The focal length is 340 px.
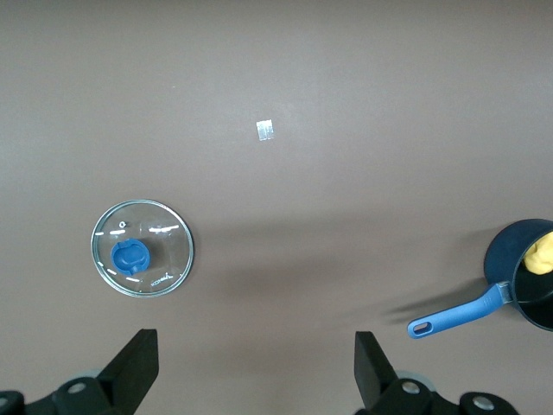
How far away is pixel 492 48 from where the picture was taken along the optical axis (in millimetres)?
525

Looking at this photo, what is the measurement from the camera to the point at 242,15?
515 mm

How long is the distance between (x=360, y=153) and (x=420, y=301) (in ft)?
0.92

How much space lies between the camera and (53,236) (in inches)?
22.32

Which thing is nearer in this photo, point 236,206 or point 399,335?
point 236,206

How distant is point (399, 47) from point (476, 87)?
0.463 ft

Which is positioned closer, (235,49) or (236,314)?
(235,49)

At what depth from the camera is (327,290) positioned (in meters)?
0.58

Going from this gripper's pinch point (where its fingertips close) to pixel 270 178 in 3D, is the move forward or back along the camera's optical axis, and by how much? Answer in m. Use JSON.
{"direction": "forward", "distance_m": 0.390}

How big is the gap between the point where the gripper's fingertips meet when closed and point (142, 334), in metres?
0.05

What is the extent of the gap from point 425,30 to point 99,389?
1.994 feet

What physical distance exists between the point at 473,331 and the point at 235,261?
1.456 ft

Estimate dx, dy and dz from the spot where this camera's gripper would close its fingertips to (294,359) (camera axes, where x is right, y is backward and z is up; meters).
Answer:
(0.037, -0.439, -0.205)

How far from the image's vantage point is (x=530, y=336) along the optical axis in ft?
1.97

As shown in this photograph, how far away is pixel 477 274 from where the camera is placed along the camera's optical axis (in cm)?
58.1

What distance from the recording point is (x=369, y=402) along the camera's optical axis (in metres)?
0.12

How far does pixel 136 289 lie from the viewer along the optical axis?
58.0 cm

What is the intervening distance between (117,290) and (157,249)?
105mm

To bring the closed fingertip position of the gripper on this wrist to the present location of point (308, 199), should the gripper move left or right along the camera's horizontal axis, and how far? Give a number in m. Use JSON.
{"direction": "right", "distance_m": 0.058}

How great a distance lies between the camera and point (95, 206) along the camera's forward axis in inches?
22.02

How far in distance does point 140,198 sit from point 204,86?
0.21 m

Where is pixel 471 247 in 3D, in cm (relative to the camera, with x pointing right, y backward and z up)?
(33.1, -57.3, -6.3)

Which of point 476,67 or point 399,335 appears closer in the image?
point 476,67

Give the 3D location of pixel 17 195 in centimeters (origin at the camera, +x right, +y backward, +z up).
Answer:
(-43.8, -55.6, 2.6)

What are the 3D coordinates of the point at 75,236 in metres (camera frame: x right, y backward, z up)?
(-0.347, -0.567, -0.043)

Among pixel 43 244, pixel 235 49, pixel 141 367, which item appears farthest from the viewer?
pixel 43 244

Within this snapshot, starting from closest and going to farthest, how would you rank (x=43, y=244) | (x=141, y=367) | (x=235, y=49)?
(x=141, y=367), (x=235, y=49), (x=43, y=244)
